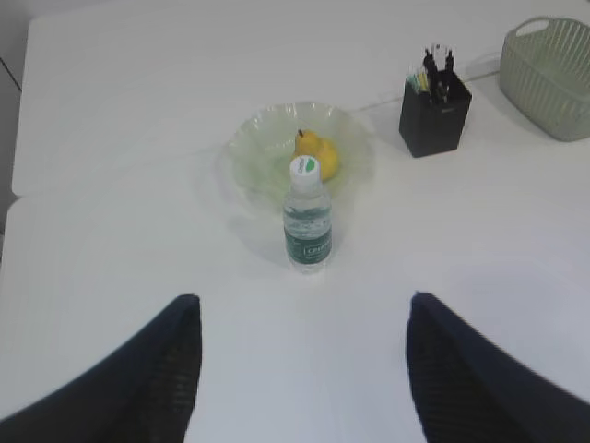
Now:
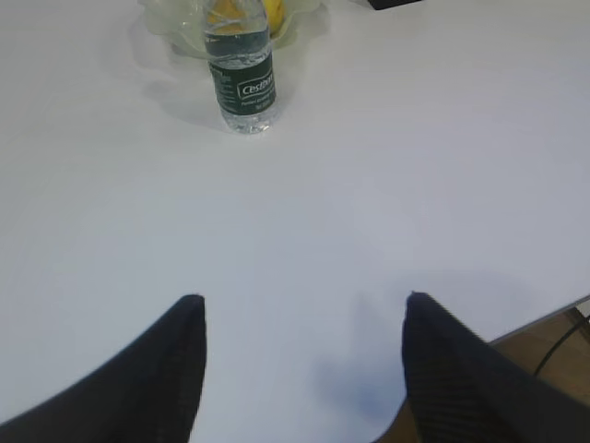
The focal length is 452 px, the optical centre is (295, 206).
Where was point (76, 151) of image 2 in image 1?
[177, 279]
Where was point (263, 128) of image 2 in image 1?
[320, 270]
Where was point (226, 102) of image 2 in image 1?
[293, 255]
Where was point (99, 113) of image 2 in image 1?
[193, 244]
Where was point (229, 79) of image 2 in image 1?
[298, 244]
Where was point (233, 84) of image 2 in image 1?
[301, 246]
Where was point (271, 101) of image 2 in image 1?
[328, 252]
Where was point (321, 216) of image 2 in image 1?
[364, 357]
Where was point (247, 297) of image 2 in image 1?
[306, 425]
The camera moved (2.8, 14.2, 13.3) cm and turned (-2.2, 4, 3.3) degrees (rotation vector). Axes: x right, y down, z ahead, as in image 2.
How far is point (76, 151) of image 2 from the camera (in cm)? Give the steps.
Same point in image 1: (177, 279)
Lens distortion: small
With the camera's turn undone = (177, 279) rotated by (2.2, -4, -3.3) degrees = (147, 270)
Shift in y = 270 − 151 = 119 px
Pixels from centre = 270 − 206 = 64 px
Depth = (focal length × move down − pixels from centre × move ahead) ÷ shift = (452 × 14.2 − 64 × 13.3) ÷ 119 = (6418.4 − 851.2) ÷ 119 = 5567.2 ÷ 119 = 46.8 cm
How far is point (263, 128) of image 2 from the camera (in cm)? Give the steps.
Same point in image 1: (320, 270)
Lens distortion: small
With the camera's turn undone = (320, 270) rotated by (2.2, -4, -3.3) degrees = (292, 252)
Shift in y = 252 − 128 = 124 px
Pixels from centre = 252 − 206 = 46 px
Depth = (focal length × move down − pixels from centre × move ahead) ÷ shift = (452 × 14.2 − 46 × 13.3) ÷ 124 = (6418.4 − 611.8) ÷ 124 = 5806.6 ÷ 124 = 46.8 cm
